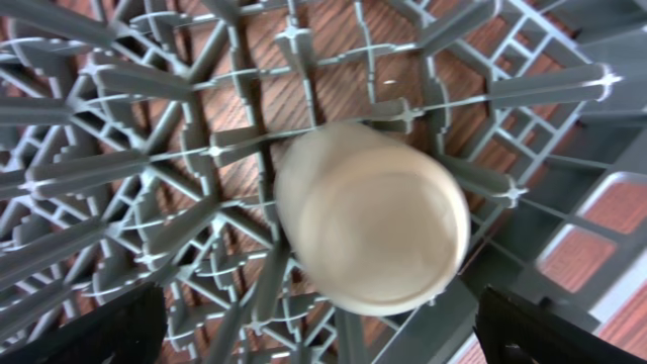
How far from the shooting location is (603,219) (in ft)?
0.70

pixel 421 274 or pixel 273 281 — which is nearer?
pixel 421 274

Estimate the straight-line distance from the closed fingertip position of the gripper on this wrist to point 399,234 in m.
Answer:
0.04

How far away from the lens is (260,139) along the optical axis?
0.20m

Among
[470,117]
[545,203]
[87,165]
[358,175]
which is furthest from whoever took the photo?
[470,117]

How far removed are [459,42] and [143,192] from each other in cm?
21.6

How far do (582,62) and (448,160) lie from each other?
0.10 metres

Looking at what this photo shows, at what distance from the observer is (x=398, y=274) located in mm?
112

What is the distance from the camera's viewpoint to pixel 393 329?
0.23 m

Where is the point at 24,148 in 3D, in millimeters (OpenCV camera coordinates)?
(-187, -20, 205)

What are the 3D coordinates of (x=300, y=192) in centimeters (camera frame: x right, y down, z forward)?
(-0.8, 0.5, 12.6)

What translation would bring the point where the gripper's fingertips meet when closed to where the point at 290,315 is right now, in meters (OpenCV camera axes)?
(-0.019, 0.054, 0.120)

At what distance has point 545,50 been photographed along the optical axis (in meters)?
0.20

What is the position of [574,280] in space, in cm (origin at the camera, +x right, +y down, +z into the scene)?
(17.9, 7.0, 22.8)

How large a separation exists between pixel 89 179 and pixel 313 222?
0.392ft

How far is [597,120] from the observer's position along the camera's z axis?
186 mm

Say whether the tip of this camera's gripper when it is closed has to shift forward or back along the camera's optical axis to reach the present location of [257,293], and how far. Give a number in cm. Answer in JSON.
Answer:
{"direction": "forward", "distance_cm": 7.6}

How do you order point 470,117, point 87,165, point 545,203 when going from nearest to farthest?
point 87,165, point 545,203, point 470,117

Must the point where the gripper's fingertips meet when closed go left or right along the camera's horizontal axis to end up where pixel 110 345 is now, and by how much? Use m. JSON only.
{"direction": "left", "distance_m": 0.046}

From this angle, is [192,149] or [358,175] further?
[192,149]

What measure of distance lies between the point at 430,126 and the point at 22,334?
31.0 centimetres

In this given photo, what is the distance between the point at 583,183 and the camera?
0.553 feet

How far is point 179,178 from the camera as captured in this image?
213mm

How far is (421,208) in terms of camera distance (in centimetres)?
11.0

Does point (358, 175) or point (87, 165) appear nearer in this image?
point (358, 175)

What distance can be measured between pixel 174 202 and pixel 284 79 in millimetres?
109

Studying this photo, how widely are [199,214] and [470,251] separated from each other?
168 millimetres
